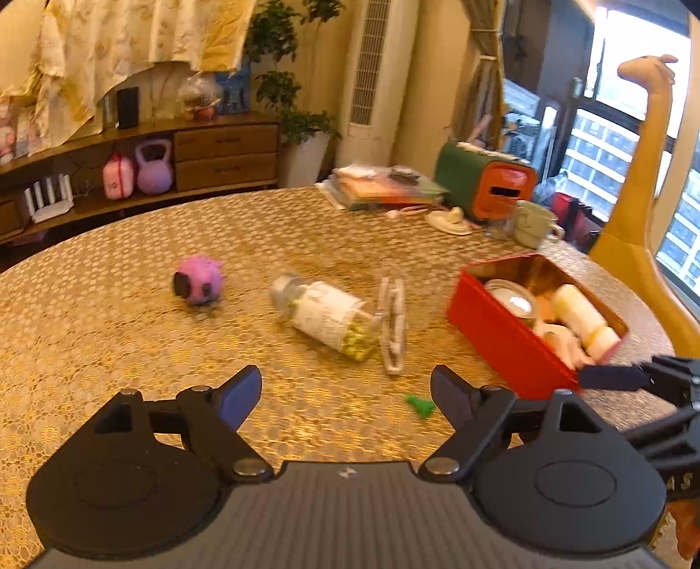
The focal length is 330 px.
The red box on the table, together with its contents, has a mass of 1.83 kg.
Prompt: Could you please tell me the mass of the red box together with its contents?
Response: The red box and its contents have a mass of 1.83 kg.

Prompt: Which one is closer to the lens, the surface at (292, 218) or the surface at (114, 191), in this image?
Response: The surface at (292, 218), I think.

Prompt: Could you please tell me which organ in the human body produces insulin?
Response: The pancreas.

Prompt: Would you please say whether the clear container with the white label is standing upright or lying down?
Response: The clear container is lying on its side.

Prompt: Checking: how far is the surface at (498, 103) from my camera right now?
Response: Looks like 129.1 cm.

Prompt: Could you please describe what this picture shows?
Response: A robot gripper with black jaws faces a table with a gold-patterned covering that holds a small purple toy, a labelled clear container, a red box of items, a mug and other objects, with a wooden cabinet, a plant and windows in the background.

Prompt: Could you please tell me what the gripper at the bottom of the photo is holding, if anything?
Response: The gripper is not holding anything.

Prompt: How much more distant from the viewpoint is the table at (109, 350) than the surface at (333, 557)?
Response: About 22.2 cm further away.

